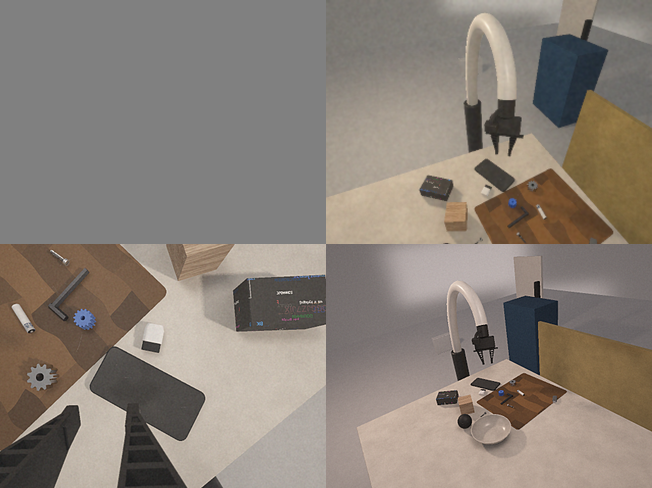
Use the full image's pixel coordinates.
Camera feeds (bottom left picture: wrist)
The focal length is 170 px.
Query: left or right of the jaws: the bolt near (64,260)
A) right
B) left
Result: B)
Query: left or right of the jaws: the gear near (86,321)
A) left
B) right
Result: A)
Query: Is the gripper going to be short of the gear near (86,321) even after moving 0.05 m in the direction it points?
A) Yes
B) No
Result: A)
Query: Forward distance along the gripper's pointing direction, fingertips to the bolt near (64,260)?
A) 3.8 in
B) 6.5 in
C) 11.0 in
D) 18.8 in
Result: B)
